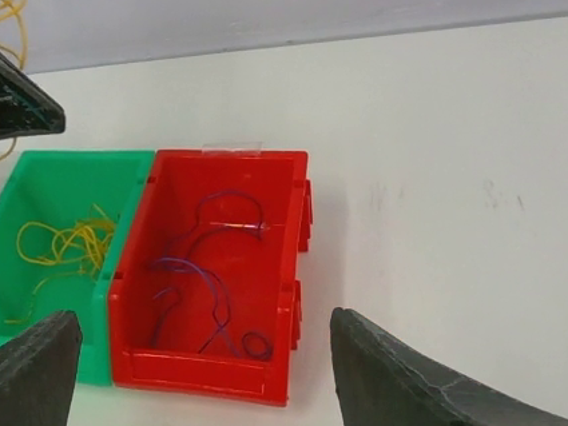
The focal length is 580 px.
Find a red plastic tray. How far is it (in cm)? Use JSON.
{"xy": [219, 235], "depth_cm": 49.4}
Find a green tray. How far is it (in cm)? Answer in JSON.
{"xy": [62, 182], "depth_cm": 48.9}
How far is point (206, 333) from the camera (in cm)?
43.7
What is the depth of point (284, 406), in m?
0.37
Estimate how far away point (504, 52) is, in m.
0.58
